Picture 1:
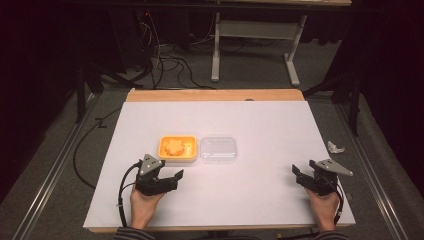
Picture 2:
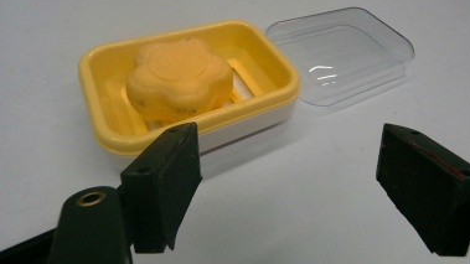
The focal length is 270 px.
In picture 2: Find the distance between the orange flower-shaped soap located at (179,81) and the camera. 15.3 cm
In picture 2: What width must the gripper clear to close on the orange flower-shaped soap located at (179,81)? 6.2 cm
